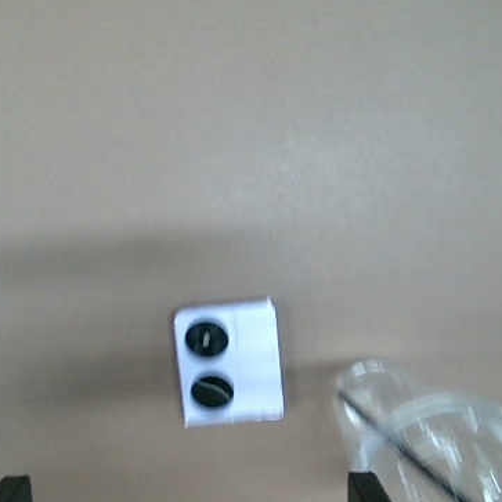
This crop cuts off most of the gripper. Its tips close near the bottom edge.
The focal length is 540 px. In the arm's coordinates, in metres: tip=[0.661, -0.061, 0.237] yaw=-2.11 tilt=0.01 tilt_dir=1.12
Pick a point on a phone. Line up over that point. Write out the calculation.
Phone: at (228, 365)
Where the gripper would land: (212, 332)
Error right in the image: about 0.011 m
Error up in the image: about -0.025 m
Image right, in the arm's axes = (cos(yaw), sin(yaw)) = (cos(-2.11), sin(-2.11)) = (-0.513, -0.858)
Image up, in the arm's axes = (-sin(yaw), cos(yaw)) = (0.858, -0.513)
Move = error right * image right + error up * image up = 0.011 * (-0.513, -0.858) + (-0.025) * (0.858, -0.513) = (-0.027, 0.003) m
New position = tip + move = (0.661, -0.061) + (-0.027, 0.003) = (0.634, -0.058) m
Length of the move = sqrt((-0.027)^2 + 0.003^2) = 0.027 m
Lined up before moving (within 0.02 m)? 0.027 >= 0.02, so no
